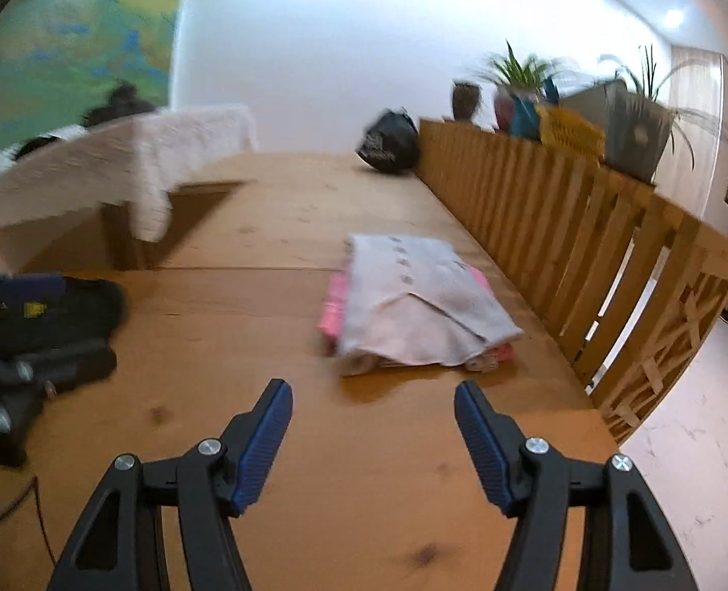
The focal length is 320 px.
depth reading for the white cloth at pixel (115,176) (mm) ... 410
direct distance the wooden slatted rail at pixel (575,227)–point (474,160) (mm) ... 433
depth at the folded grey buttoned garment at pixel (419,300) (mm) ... 430
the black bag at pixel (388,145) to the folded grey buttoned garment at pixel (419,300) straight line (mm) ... 996
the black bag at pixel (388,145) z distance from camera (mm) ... 1203
